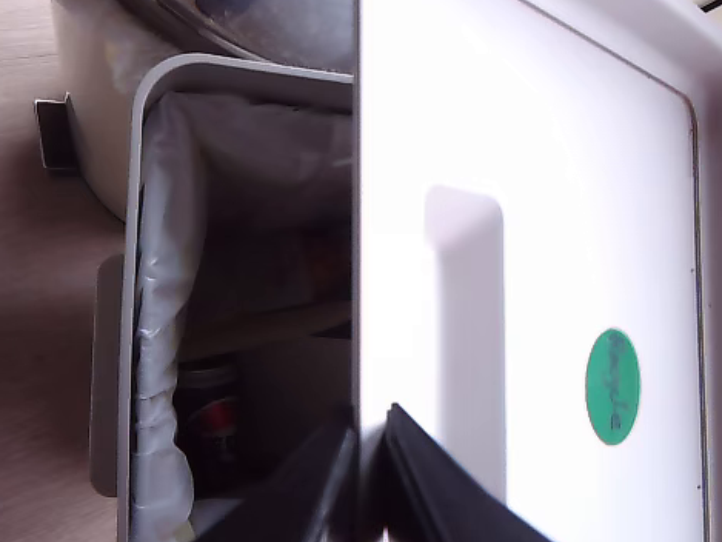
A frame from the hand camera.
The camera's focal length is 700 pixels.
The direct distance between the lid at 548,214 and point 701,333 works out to 9.7 cm.
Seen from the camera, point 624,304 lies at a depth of 21.1 cm.
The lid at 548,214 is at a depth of 18.7 cm.
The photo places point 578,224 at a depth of 19.6 cm.
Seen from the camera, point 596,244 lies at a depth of 20.2 cm.
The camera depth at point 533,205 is 18.2 cm.
